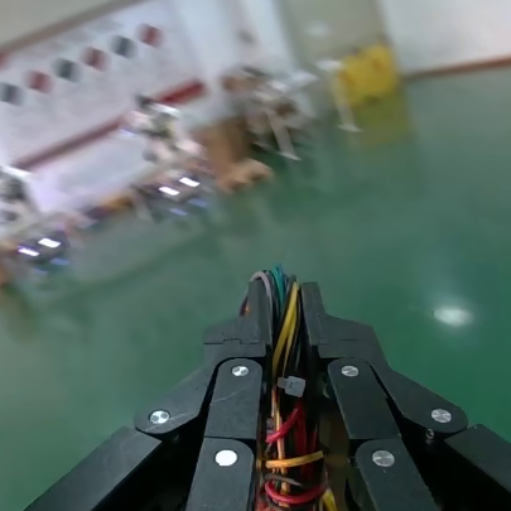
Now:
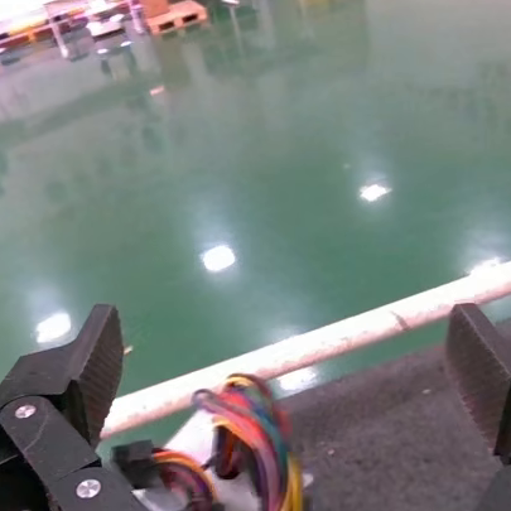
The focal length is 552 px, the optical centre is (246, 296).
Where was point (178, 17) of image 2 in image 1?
[242, 175]
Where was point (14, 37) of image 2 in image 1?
[104, 209]
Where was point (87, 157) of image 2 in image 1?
[170, 310]
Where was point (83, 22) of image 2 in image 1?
[159, 188]
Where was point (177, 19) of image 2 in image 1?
[242, 177]
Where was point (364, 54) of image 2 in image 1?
[420, 189]
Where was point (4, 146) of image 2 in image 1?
[95, 303]
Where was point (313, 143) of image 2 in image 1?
[381, 279]
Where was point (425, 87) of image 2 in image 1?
[485, 214]
